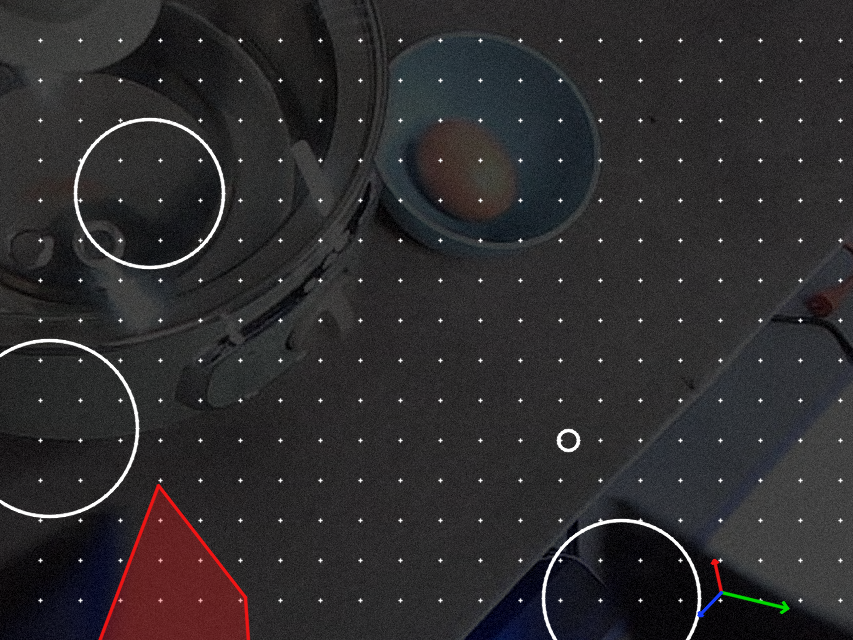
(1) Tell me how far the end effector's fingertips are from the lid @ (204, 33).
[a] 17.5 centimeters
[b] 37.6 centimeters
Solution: b
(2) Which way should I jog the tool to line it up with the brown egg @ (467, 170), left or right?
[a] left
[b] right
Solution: b
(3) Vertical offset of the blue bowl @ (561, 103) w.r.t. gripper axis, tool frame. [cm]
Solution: 1.9 centimeters up
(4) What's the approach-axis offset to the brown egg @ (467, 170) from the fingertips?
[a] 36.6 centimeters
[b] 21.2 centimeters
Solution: a
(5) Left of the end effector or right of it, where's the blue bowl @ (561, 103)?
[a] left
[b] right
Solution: b
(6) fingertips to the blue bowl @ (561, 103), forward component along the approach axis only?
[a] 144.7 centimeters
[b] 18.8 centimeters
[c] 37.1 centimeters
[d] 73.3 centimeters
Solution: c
